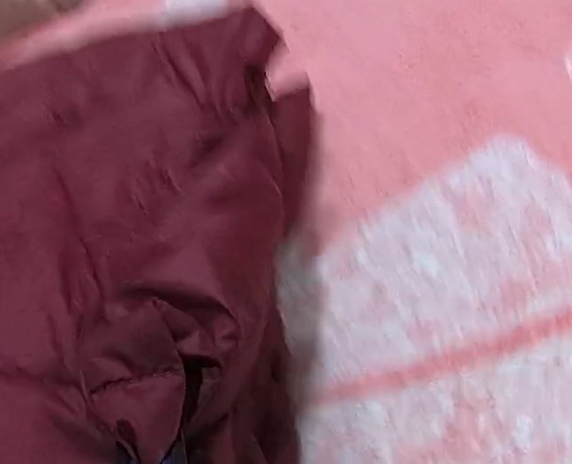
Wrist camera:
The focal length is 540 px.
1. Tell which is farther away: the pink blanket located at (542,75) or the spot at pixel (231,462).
The pink blanket located at (542,75).
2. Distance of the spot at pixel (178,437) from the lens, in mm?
~107 mm.
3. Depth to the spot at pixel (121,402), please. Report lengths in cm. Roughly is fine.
~11 cm.
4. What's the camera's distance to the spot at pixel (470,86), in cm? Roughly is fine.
~28 cm.
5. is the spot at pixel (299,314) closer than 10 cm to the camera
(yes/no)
No.
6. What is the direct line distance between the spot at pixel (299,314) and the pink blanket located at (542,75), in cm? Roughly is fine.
~19 cm.
